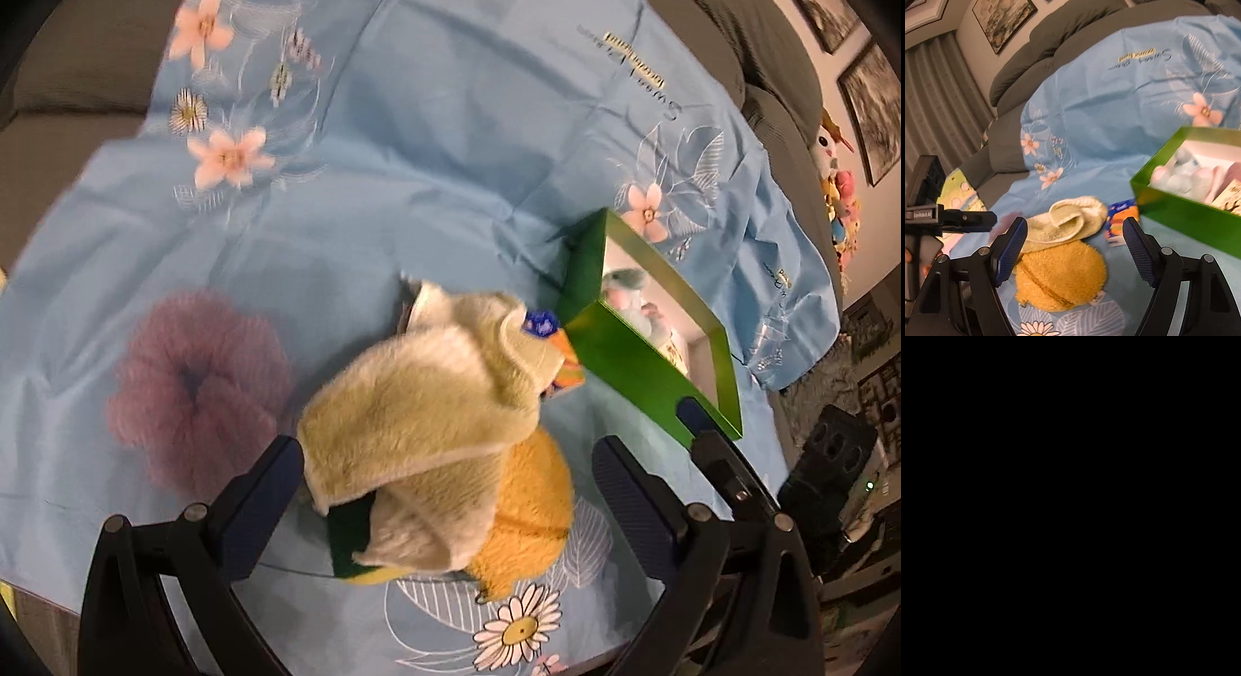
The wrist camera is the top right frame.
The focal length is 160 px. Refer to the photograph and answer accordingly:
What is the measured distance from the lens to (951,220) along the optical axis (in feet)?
0.386

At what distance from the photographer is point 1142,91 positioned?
11.94 inches

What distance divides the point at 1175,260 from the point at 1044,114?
575 mm

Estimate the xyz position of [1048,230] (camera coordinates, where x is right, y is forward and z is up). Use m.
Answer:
(-0.034, 0.206, -0.086)

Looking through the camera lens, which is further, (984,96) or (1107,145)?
(984,96)

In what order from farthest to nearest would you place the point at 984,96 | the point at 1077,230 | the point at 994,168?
1. the point at 984,96
2. the point at 994,168
3. the point at 1077,230

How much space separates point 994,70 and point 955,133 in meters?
0.718

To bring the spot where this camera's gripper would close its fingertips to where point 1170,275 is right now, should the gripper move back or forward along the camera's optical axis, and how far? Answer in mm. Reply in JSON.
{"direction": "back", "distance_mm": 78}

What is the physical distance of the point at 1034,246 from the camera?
0.623ft

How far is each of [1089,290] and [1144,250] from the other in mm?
120

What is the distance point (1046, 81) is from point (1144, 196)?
514 millimetres

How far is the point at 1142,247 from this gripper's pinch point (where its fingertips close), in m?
0.063

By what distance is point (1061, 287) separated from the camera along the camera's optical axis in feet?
0.479

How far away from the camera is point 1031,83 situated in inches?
28.70

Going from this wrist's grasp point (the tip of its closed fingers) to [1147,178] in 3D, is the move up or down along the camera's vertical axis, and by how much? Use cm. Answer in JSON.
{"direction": "up", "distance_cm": 2.7}

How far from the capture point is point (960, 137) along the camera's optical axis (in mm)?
1280

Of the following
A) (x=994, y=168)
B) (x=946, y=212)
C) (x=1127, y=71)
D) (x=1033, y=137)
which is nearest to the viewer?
(x=946, y=212)

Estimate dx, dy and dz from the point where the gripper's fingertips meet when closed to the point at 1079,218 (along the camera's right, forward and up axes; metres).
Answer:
(0.006, 0.083, -0.026)

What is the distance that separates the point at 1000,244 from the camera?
0.076m

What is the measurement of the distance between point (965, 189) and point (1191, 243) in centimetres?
116.0

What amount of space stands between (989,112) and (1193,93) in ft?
5.858

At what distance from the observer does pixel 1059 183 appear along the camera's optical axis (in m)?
0.450

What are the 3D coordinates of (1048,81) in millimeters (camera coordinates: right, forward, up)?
(-88, 506, 310)

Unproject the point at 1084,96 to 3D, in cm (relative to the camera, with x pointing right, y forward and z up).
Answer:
(3.2, 41.2, 19.9)

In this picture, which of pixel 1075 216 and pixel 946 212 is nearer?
pixel 946 212

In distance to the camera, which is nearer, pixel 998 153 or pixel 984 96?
pixel 998 153

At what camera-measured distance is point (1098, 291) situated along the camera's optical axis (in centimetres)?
14.5
